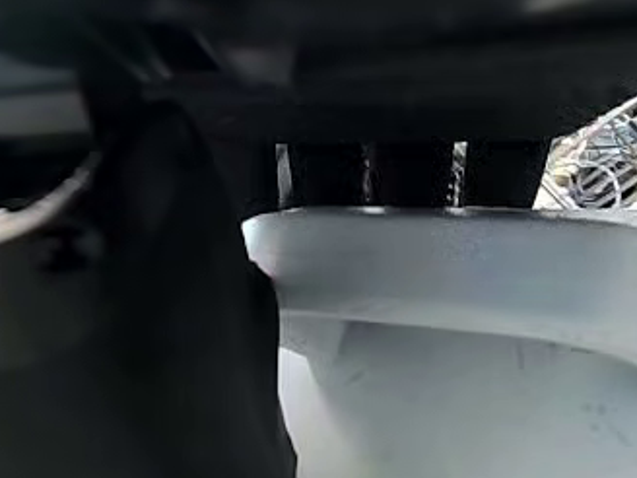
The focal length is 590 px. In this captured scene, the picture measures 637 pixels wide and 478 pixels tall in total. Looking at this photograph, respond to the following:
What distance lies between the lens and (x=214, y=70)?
2.27 inches

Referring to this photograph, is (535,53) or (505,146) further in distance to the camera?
(505,146)

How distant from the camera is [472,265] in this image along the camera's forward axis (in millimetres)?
76

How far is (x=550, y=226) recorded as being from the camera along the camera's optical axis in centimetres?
7.6

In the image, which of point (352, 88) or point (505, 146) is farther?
point (505, 146)

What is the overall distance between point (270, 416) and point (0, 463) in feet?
0.083

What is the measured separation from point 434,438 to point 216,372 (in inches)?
1.57

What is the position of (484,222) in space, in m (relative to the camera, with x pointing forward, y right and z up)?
(0.079, 0.023, 0.002)

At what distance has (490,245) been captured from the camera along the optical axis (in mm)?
77

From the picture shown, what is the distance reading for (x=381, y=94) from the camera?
6.5 cm

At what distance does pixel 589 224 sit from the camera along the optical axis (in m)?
0.075

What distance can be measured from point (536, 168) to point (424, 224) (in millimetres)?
31

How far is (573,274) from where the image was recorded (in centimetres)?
7.2

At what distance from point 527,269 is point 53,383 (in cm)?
5.5

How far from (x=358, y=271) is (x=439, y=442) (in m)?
0.028

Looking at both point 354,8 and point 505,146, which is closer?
point 354,8

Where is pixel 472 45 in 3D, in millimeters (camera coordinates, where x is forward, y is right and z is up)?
(56, 14, 18)

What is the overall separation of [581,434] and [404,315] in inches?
1.19

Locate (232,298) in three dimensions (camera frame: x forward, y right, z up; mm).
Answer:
(58, -8, -6)

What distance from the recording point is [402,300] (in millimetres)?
76

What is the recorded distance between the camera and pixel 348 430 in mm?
85
